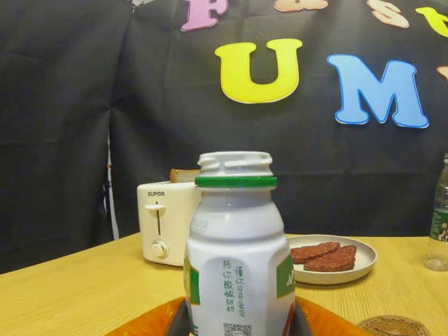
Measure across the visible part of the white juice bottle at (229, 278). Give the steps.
True span ≈ 4.8 cm
Opposite edges: (185, 282), (293, 274)
Span in the image = √((293 − 185)² + (282 − 274)²) = 108 px
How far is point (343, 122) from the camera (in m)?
0.65
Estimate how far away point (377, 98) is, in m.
0.60
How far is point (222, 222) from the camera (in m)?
0.10
